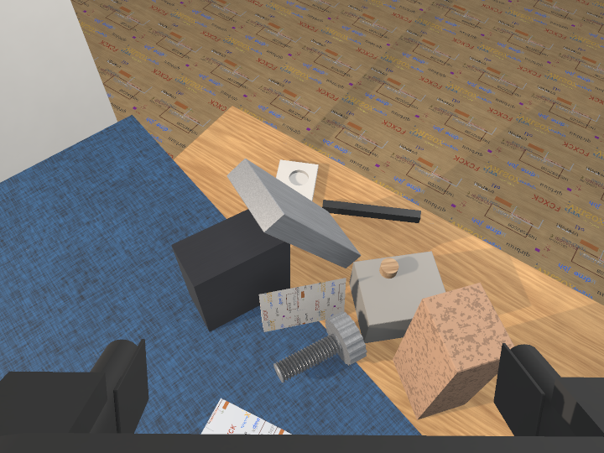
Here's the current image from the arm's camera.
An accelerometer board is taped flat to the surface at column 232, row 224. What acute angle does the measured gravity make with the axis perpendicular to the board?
~0°
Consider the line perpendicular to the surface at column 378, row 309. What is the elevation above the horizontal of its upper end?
~90°
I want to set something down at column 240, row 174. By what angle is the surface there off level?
~32°
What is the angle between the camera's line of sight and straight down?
~33°
